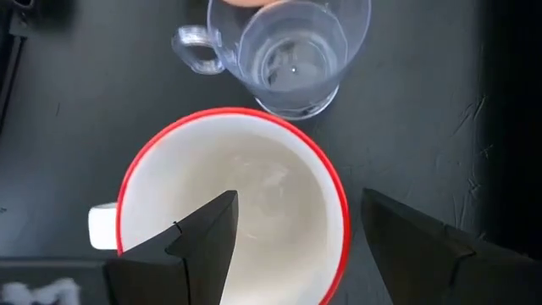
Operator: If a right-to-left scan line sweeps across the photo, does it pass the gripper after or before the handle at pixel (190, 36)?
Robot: before
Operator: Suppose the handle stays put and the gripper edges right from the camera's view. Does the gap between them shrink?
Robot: no
